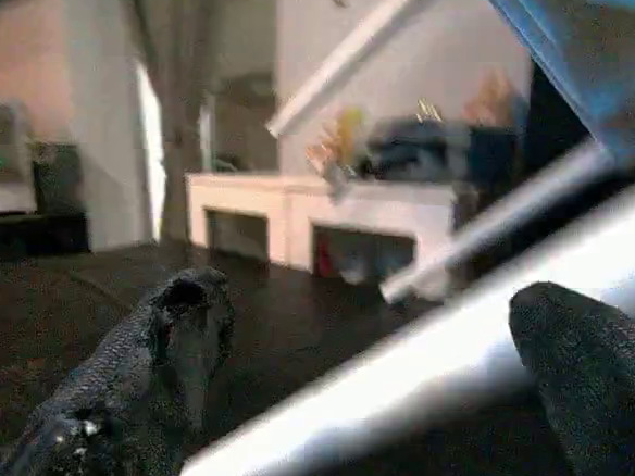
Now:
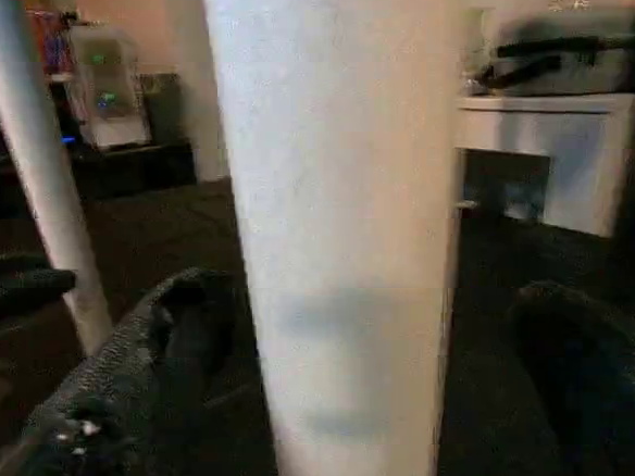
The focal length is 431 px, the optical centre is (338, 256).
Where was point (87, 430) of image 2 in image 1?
on the gripper
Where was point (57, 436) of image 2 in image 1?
on the gripper
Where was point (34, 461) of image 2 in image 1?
on the gripper
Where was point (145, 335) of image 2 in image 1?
on the gripper
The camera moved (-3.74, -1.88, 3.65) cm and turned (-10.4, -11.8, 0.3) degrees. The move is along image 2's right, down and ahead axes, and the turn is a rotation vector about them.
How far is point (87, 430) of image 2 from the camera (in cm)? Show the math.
In image 1: it moves with the camera, so can't triangulate
Estimated depth: about 5.5 cm
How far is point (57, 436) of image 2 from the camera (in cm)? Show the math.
In image 1: it moves with the camera, so can't triangulate
Estimated depth: about 5.3 cm
